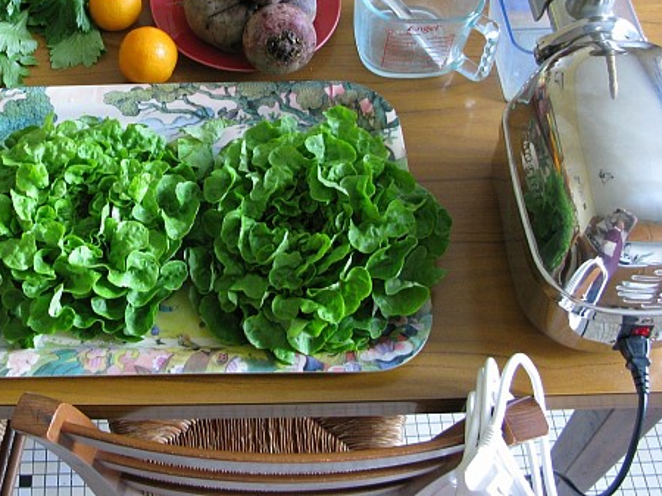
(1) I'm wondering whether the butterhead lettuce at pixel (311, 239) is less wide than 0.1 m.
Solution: no
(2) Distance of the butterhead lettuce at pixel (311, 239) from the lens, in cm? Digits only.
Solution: 120.9
